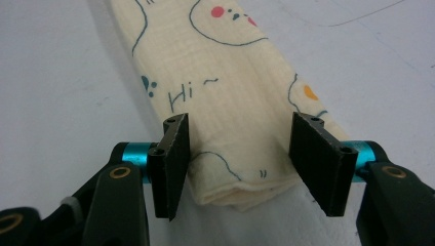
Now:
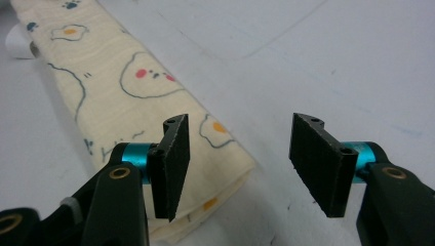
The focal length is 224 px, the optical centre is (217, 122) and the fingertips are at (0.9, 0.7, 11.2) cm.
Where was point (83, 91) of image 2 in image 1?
[145, 19]
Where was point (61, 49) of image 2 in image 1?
out of view
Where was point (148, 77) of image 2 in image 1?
[226, 17]
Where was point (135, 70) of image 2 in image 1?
[211, 6]
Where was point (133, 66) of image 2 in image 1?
[208, 1]
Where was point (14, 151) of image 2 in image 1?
[41, 61]
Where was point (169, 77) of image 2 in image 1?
[252, 21]
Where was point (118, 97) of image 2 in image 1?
[186, 33]
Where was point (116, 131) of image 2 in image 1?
[183, 72]
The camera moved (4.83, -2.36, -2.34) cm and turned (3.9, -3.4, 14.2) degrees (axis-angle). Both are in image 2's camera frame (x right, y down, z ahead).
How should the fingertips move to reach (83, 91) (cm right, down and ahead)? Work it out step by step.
In image 1: (145, 19)
Lens distortion: small
With the camera's turn undone = (145, 19) rotated by (-3.9, 3.4, -14.2) degrees = (141, 57)
Shift in x = 141 - 83 = 58 px
Pixels from centre = 141 - 217 = -76 px
Depth = (focal length * move right - pixels from centre * move ahead) / shift = (224 * 4.83 - (-76) * (-2.34)) / 58 = (1081.92 - 177.84) / 58 = 904.08 / 58 = 15.6 cm
Right of the camera = (x - centre x) * depth / focal length = (83 - 217) * 15.6 / 224 = -9.3 cm
Down from the camera = (y - centre y) * depth / focal length = (91 - 122) * 15.6 / 224 = -2.2 cm
Offset = (right, down, depth) - fingertips = (-9.3, -2.2, 15.6) - (0.9, 0.7, 11.2) = (-10.2, -2.9, 4.4) cm
Between the fingers? no
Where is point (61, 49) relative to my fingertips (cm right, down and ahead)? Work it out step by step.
In image 1: out of view, so can't triangulate
Depth: about 19.1 cm
Right of the camera: about -13.5 cm
Down from the camera: about -6.3 cm
Offset = (right, down, depth) - fingertips = (-13.5, -6.3, 19.1) - (0.9, 0.7, 11.2) = (-14.4, -7.0, 7.9) cm
Between the fingers? no
